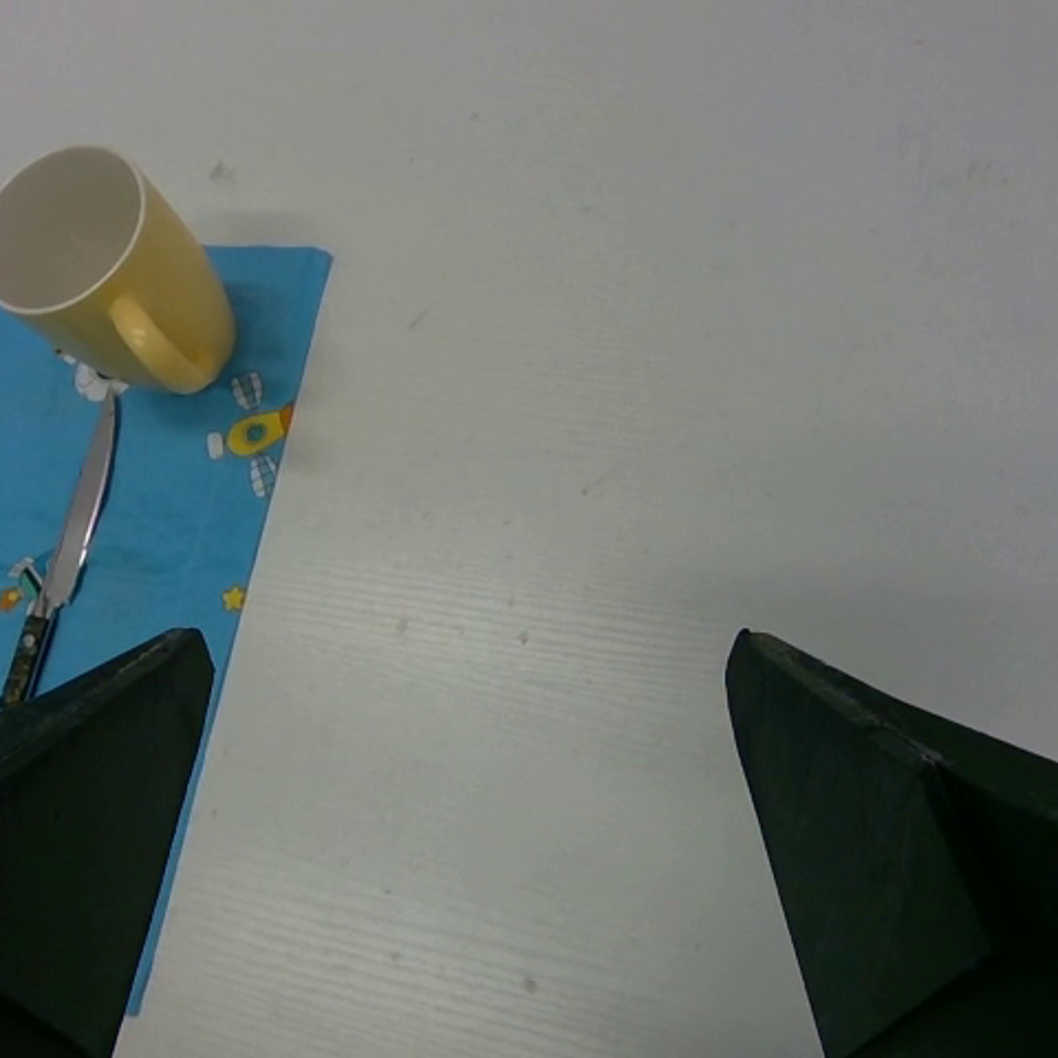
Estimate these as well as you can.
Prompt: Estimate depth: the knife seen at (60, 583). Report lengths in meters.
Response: That's 0.413 m.

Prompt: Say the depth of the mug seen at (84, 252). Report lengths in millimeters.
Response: Approximately 383 mm.

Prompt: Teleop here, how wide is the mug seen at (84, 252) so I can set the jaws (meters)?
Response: Best guess: 0.074 m.

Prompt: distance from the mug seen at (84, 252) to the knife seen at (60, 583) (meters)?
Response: I'd say 0.154 m.

